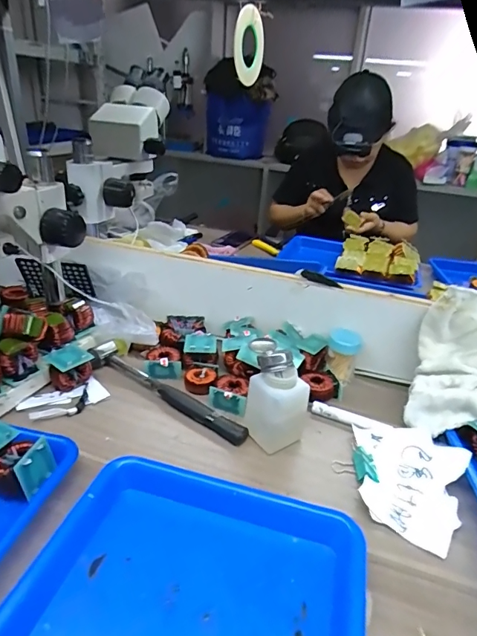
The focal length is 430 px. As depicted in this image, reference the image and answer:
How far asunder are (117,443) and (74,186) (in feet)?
1.588

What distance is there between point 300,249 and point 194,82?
1319 mm

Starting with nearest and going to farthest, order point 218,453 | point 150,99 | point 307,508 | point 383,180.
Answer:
point 307,508, point 218,453, point 150,99, point 383,180

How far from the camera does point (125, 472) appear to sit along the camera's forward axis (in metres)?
0.425

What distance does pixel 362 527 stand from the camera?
0.417 m

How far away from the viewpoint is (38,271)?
0.679m

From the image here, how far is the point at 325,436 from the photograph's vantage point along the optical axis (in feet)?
1.733

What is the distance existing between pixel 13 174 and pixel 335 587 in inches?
19.86

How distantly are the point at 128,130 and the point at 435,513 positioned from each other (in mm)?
802

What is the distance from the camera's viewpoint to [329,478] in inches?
18.51

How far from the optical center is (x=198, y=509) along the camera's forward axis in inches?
16.14

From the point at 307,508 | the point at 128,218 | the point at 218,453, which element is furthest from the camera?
the point at 128,218

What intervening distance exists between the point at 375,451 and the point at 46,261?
520 mm

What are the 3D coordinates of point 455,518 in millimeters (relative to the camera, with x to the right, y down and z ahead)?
(215, 199, 422)

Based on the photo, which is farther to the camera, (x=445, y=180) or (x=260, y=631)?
(x=445, y=180)

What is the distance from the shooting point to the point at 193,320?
68.8 centimetres

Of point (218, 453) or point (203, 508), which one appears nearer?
point (203, 508)

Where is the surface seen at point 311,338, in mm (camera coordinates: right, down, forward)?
(110, 31, 637)

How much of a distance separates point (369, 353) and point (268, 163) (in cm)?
163.8

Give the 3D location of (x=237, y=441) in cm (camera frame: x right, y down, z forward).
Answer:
(-0.1, 14.6, 50.1)

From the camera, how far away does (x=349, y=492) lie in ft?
1.494

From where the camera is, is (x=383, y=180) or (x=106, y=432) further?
(x=383, y=180)

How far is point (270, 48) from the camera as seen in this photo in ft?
6.894
